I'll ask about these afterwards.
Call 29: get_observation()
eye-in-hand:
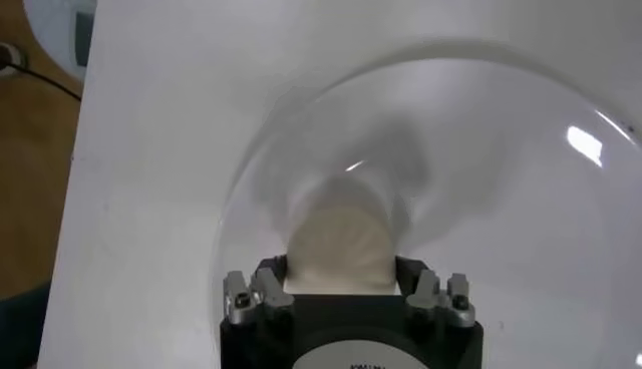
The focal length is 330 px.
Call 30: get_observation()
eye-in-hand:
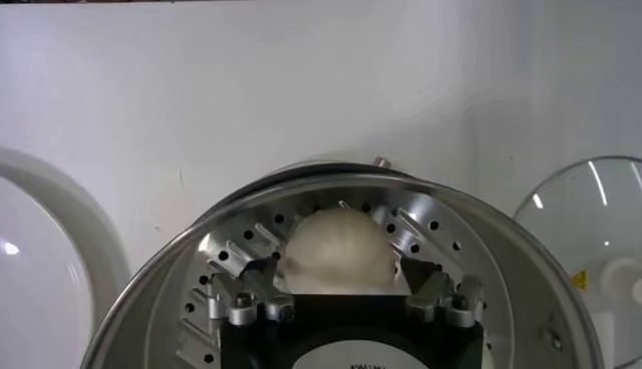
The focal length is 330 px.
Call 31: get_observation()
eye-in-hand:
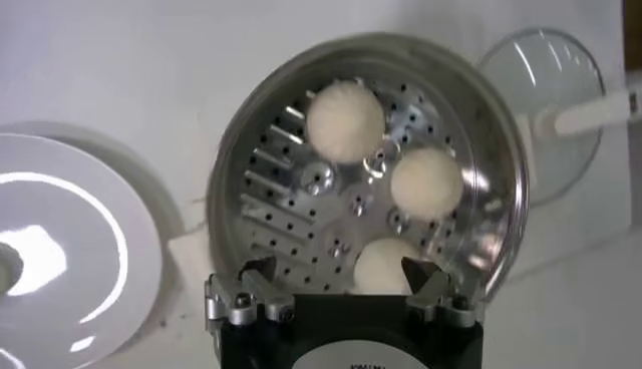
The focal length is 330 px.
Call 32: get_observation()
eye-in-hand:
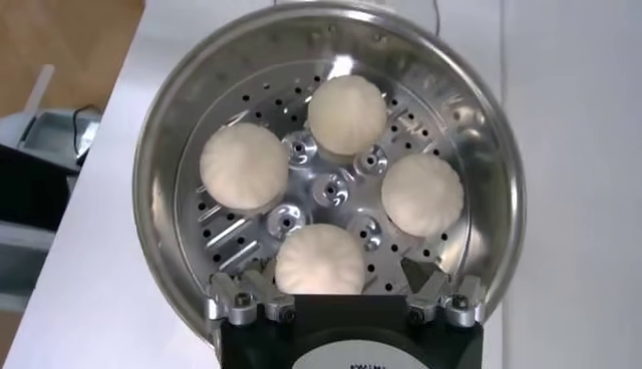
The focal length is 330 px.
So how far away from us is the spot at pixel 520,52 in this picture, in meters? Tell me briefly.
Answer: Somewhere near 0.571m.
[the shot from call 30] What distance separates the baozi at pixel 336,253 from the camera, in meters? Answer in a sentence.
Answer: It's 0.220m away.
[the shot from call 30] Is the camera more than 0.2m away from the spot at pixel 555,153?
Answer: Yes.
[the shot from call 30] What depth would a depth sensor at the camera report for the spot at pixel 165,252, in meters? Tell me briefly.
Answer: 0.156m from the camera.
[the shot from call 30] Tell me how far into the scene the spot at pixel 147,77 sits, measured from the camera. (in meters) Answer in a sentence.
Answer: The spot at pixel 147,77 sits about 0.352m away.
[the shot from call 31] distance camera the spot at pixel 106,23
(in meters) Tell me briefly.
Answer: 0.404m.
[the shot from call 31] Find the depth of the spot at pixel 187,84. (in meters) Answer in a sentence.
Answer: It's roughly 0.435m from the lens.
